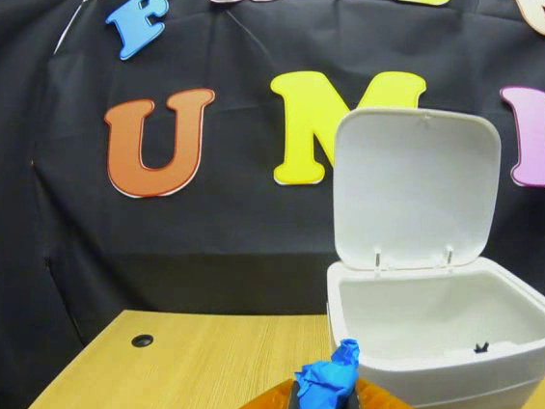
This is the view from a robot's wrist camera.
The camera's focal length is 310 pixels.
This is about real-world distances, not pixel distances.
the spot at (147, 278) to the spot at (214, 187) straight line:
12.6 inches
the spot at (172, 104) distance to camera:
26.3 inches
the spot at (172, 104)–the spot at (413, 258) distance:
24.8 inches
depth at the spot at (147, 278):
28.6 inches
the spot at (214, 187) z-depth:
26.5 inches
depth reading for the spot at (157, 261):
28.1 inches
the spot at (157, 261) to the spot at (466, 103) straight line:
33.1 inches
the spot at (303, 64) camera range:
24.3 inches
